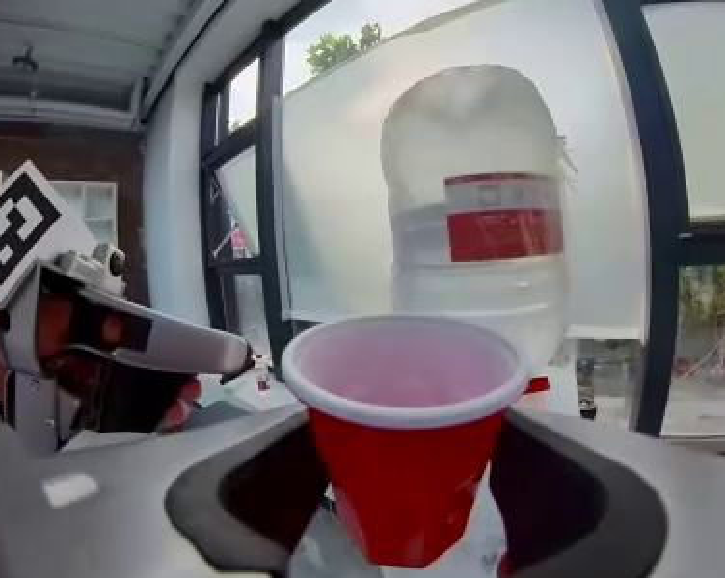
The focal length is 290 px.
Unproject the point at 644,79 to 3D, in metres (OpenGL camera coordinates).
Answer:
(0.720, 0.540, -0.428)

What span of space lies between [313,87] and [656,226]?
1.568 meters

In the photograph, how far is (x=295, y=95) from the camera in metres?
1.401

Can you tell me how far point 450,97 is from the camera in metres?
0.294

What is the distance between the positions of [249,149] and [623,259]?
204.3 cm

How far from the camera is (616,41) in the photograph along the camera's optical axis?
44.6 centimetres

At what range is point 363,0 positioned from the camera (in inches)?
40.52

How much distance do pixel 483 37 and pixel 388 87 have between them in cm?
42.4

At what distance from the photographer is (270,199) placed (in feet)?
5.025

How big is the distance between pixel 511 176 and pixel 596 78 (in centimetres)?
77.2

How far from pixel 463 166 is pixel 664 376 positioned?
81.7 centimetres

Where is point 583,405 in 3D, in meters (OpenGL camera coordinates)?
(0.586, -0.336, -0.639)

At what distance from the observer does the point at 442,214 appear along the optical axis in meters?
0.315

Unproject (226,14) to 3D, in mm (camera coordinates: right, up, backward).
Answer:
(-885, 1593, -1265)

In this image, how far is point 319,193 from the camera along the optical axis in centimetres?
137.4

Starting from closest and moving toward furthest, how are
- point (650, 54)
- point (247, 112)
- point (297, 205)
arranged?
point (650, 54) → point (297, 205) → point (247, 112)

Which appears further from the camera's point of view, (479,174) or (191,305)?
(191,305)

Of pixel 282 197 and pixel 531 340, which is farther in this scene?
pixel 282 197

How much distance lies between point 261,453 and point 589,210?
0.945 metres

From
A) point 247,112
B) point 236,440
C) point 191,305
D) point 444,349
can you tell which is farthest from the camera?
point 191,305

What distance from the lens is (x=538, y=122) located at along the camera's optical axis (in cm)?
26.8

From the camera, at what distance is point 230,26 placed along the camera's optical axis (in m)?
1.377
